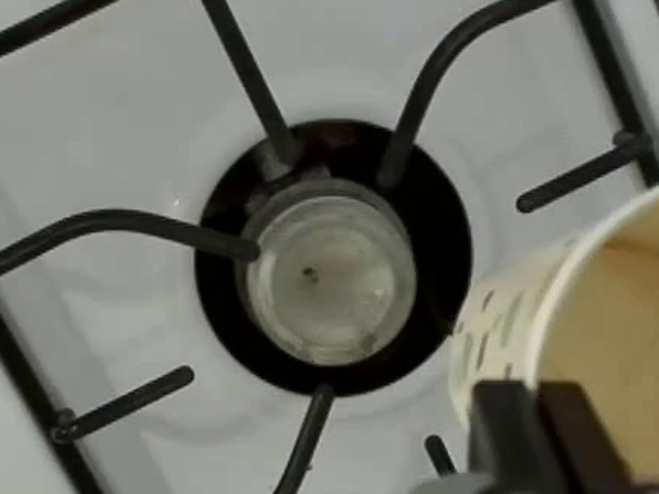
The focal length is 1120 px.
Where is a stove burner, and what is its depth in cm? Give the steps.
Position in the image: (335, 309)
Edge pixels: (196, 258), (471, 258)
Apparent size = 471 - 196 = 275 px
True size ≈ 9.8 cm
Depth = focal length · true size / apparent size = 1120 · 9.8 / 275 = 39.9 cm
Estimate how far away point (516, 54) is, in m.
0.39
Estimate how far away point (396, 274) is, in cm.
39.5
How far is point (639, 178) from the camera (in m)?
0.40
